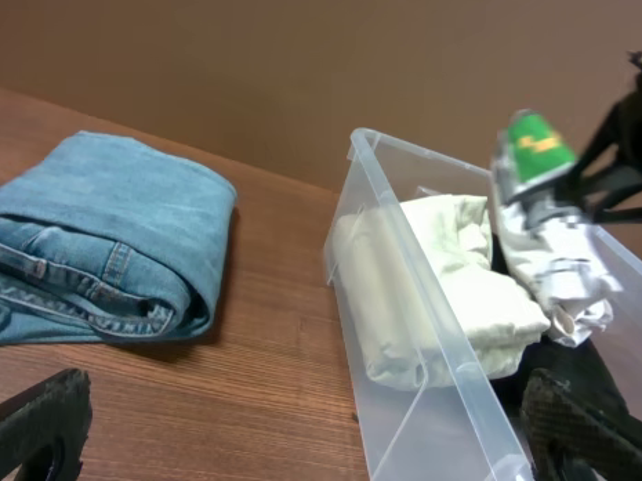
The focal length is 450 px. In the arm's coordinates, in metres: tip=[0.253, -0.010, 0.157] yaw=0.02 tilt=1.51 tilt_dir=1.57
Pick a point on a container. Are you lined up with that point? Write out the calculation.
Container: at (439, 434)
Spot straight below the gripper: below the image
Offset right in the image ≈ 0.098 m
Offset up in the image ≈ 0.072 m
Image right, in the arm's axes = (cos(yaw), sin(yaw)) = (cos(0.02), sin(0.02)) = (1.000, 0.020)
Image up, in the arm's axes = (-sin(yaw), cos(yaw)) = (-0.020, 1.000)
Move = offset right · image right + offset up · image up = 0.098 · (1.000, 0.020) + 0.072 · (-0.020, 1.000) = (0.097, 0.074) m
Goal = tip + move = (0.253, -0.010) + (0.097, 0.074) = (0.350, 0.064) m
Length of the move = √(0.097² + 0.074²) = 0.122 m
Lined up (within 0.02 m)? 0.122 ≥ 0.02, so no
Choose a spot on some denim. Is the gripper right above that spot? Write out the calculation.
Denim: at (83, 264)
Spot straight below the gripper: below the image
Offset right in the image ≈ -0.106 m
Offset up in the image ≈ 0.168 m
Image right, in the arm's axes = (cos(yaw), sin(yaw)) = (cos(0.02), sin(0.02)) = (1.000, 0.020)
Image up, in the arm's axes = (-sin(yaw), cos(yaw)) = (-0.020, 1.000)
Move = offset right · image right + offset up · image up = -0.106 · (1.000, 0.020) + 0.168 · (-0.020, 1.000) = (-0.109, 0.166) m
Goal = tip + move = (0.253, -0.010) + (-0.109, 0.166) = (0.144, 0.156) m
Length of the move = √((-0.109)² + 0.166²) = 0.199 m
Lined up (within 0.02 m)? 0.199 ≥ 0.02, so no
